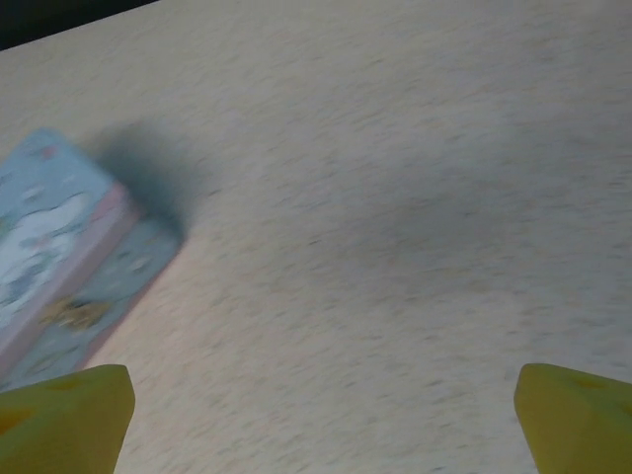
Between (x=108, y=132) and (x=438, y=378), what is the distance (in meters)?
0.379

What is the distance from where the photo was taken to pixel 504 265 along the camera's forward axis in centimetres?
25.0

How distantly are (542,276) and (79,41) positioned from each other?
0.551 m

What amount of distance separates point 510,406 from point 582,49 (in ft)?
0.889

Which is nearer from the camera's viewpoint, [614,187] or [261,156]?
[614,187]

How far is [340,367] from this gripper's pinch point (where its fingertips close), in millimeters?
165

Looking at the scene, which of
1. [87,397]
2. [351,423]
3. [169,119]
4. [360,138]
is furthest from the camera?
[169,119]

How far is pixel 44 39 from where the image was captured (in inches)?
19.01

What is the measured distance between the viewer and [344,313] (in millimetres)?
263

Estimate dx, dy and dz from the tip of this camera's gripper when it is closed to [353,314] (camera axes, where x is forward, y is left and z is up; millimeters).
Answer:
(168, -23, -15)

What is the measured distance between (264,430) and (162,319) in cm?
11.5

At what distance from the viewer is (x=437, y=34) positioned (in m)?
0.335

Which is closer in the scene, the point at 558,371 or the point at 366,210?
the point at 558,371

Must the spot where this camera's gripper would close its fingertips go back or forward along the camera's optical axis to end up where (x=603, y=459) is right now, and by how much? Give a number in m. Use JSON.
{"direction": "back", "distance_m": 0.027}

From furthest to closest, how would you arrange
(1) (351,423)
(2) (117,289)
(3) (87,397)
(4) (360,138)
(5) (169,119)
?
(5) (169,119) → (4) (360,138) → (2) (117,289) → (1) (351,423) → (3) (87,397)

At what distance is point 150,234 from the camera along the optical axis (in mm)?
277

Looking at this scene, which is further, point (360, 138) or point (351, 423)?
point (360, 138)

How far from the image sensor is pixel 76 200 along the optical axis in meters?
0.259

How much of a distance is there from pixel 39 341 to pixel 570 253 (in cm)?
34.7

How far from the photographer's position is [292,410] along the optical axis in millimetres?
248

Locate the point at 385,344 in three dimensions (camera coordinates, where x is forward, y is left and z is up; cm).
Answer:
(24.9, -4.4, -6.7)

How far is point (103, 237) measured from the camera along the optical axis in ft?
0.806

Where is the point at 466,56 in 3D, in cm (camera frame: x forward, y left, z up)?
(31.9, -12.4, 15.3)

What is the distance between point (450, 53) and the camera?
0.324 meters

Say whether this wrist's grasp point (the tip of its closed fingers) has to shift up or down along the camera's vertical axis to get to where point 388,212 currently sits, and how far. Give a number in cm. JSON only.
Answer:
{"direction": "up", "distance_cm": 5.5}

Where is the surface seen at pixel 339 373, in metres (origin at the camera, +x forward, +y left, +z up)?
(0.249, -0.014, -0.086)

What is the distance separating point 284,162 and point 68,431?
270mm
